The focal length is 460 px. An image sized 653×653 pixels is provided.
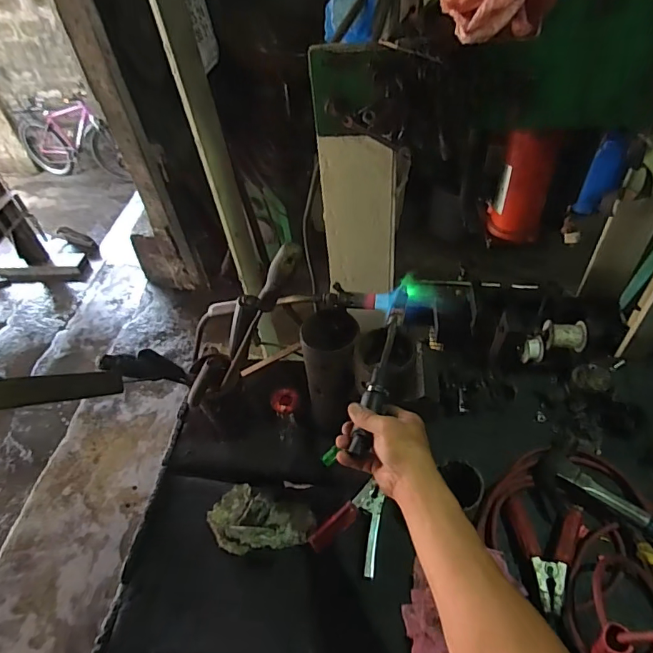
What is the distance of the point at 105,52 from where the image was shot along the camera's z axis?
68.39 inches

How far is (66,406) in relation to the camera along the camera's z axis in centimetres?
233.0

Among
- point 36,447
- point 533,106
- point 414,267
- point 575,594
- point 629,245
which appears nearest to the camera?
point 575,594

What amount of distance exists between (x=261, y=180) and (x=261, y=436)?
1560mm

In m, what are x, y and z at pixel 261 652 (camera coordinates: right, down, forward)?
(-0.092, 0.464, 0.640)

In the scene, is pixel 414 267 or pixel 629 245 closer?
pixel 629 245

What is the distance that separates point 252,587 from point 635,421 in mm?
683

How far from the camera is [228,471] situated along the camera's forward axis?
813 mm

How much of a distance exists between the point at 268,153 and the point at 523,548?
189.6 centimetres

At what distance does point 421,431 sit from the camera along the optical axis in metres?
0.527

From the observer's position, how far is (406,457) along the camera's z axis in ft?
1.588

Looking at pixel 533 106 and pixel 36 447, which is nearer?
pixel 533 106

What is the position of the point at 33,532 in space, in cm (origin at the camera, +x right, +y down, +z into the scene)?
(-106.1, 74.9, 167.7)

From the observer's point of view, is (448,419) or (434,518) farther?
(448,419)

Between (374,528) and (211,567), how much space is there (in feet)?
0.850

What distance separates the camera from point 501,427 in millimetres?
802

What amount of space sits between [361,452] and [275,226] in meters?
1.849

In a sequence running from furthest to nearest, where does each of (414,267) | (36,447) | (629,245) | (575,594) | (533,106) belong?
(414,267) → (36,447) → (629,245) → (533,106) → (575,594)

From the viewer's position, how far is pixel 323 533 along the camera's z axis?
0.701m

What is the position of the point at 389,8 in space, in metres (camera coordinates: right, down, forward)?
(0.093, -0.465, 0.695)

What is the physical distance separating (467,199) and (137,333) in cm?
189.1

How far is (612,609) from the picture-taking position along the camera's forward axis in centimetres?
61.1

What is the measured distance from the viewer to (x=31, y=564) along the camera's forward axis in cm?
160.7
